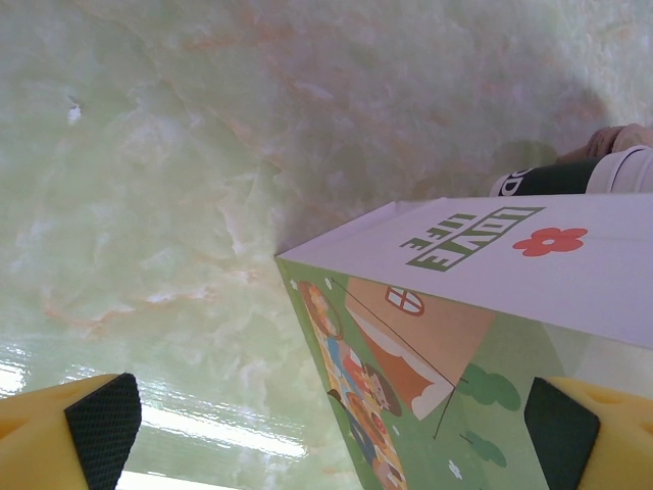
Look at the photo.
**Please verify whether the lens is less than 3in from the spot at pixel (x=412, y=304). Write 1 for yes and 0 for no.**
0

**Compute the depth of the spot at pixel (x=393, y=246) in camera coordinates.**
21.8cm.

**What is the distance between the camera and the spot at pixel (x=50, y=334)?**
21.5cm.

